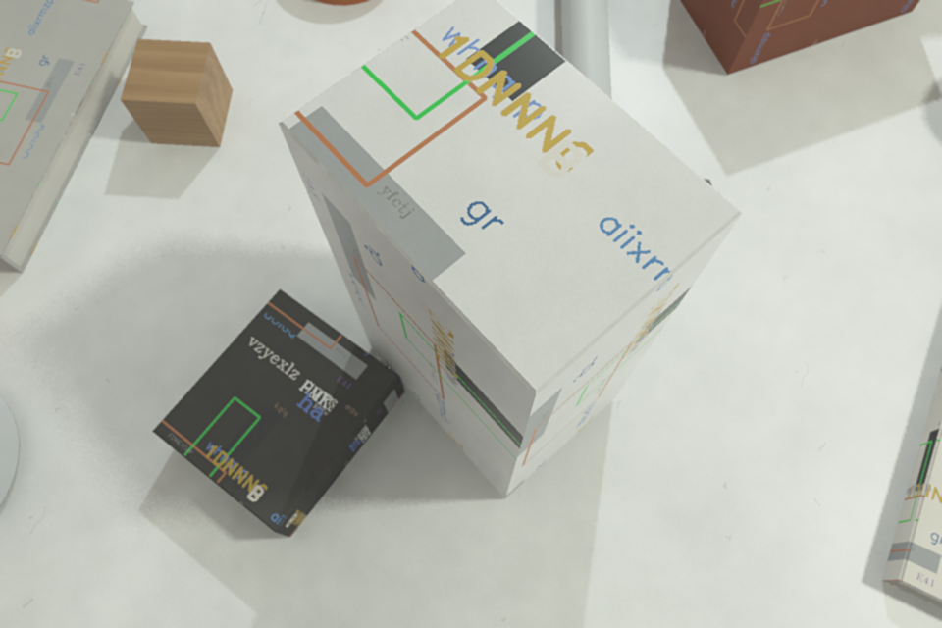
Euclidean distance the cube @ column 178, row 92 to the box @ column 501, row 230 - 0.251 metres
the cube @ column 178, row 92 depth value - 0.356 metres
closest between the point at column 355, row 400 and the box @ column 501, row 230 - the box @ column 501, row 230
the point at column 159, row 135 observed depth - 0.381 metres
camera depth of the point at column 260, row 535 - 0.317 metres
the point at column 573, row 51 z-depth - 0.380 metres
the point at column 629, row 106 depth (from camera) - 0.395 metres
farther one between the point at column 412, row 57 and the point at column 893, row 240 - the point at column 893, row 240
